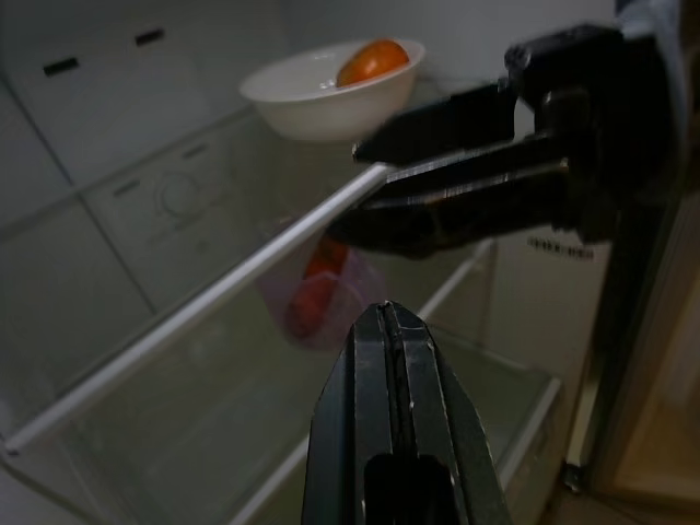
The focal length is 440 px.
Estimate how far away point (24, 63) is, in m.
0.388
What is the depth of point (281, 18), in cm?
54.1
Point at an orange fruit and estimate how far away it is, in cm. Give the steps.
Position in the image: (372, 59)
Edges: (337, 77), (401, 48)
Size in the image = √((401 − 337)² + (77 − 48)²) = 70 px
Real size ≈ 6.3 cm
Depth = focal length × real size ÷ size in the image = 440 × 6.3 ÷ 70 = 39.6 cm
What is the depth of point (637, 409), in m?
0.570
